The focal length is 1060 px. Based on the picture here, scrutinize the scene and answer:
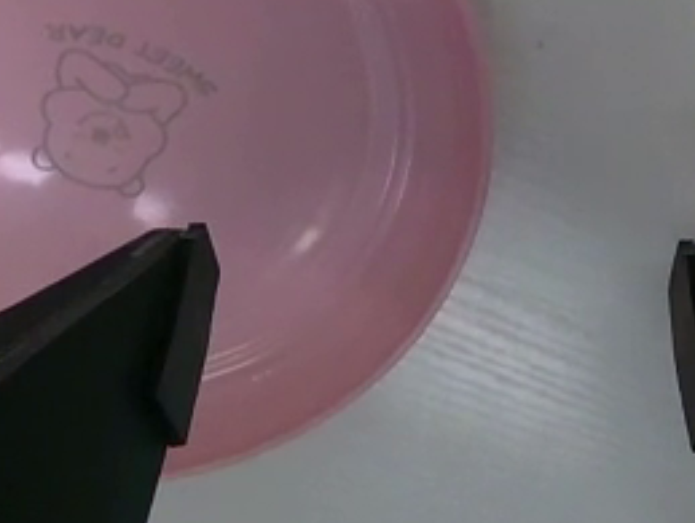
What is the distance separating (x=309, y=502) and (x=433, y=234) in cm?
10.7

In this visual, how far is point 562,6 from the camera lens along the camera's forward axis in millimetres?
286

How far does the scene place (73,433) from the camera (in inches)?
4.57

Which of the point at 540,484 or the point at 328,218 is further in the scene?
the point at 540,484

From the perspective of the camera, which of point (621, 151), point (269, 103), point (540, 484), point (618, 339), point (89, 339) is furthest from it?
point (540, 484)

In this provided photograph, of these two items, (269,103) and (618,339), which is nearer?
(269,103)

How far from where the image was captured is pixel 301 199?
0.303 metres

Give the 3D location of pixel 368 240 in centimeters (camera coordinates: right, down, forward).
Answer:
(0.7, -0.7, 30.7)

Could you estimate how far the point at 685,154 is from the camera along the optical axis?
31.1cm

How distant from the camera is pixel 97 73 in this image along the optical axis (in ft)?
0.921

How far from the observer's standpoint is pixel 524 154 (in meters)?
0.306

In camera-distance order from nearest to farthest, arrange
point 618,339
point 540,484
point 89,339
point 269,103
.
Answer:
point 89,339, point 269,103, point 618,339, point 540,484

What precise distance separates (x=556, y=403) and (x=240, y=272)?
0.116 m

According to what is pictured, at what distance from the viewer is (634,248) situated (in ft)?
1.066

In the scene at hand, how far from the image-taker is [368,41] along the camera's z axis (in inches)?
11.09

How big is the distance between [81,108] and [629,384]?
0.194 meters

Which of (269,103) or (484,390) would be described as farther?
(484,390)

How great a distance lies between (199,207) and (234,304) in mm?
32

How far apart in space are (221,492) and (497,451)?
0.295 ft

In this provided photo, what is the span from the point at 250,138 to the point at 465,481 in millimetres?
143

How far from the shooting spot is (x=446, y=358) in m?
0.337

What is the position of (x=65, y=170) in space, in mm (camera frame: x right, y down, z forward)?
(-75, -25, 293)

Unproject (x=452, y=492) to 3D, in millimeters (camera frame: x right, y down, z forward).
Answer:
(36, 77, 362)
